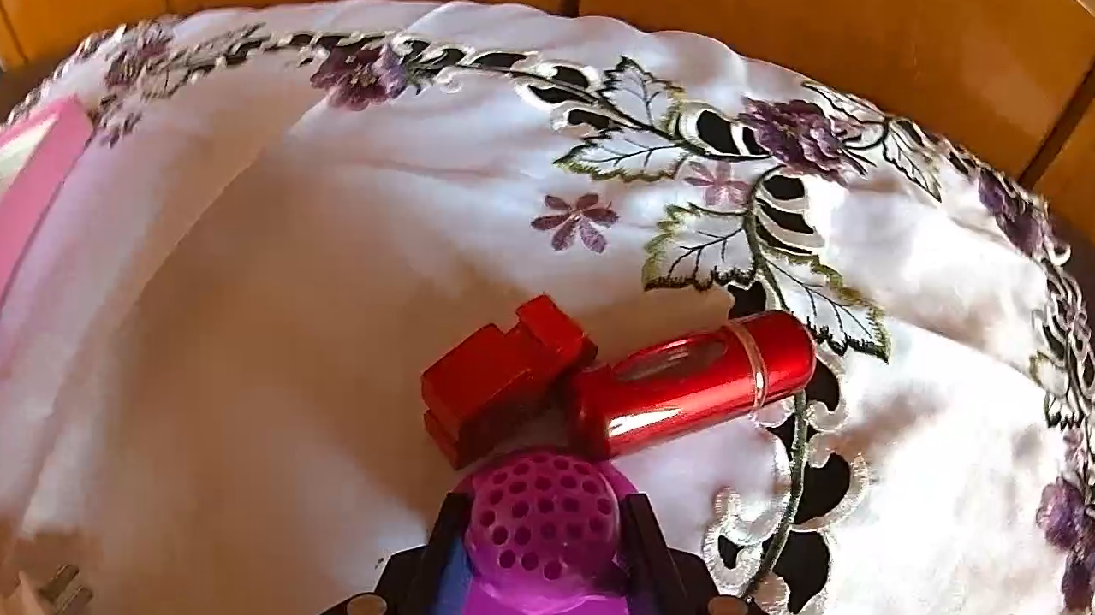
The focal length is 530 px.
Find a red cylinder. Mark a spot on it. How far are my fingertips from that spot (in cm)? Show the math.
Where the fingertips would meet: pixel (549, 513), depth ~ 12.9 cm
Red cylinder: pixel (677, 386), depth ~ 12.6 cm
Ahead = object depth - fingertip depth = 12.6 - 12.9 = -0.3 cm
Right of the fingertips ~ 3.1 cm
Down from the fingertips ~ -3.2 cm
Total distance = sqrt(ahead**2 + right**2 + down**2) = sqrt((-0.3)**2 + 3.1**2 + (-3.2)**2) = 4.5 cm
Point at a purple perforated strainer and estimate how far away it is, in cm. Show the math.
Position in the image: (544, 602)
Edge pixels: (469, 557), (616, 557)
Span in pixels = 616 - 469 = 147 px
True span ~ 2.8 cm
Distance = focal length * true span / span in pixels = 530 * 2.8 / 147 = 10.1 cm
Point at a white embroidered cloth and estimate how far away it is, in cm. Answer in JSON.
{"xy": [240, 286], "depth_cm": 15.7}
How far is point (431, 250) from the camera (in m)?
0.17
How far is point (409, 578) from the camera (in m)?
0.09
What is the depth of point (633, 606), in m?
0.10
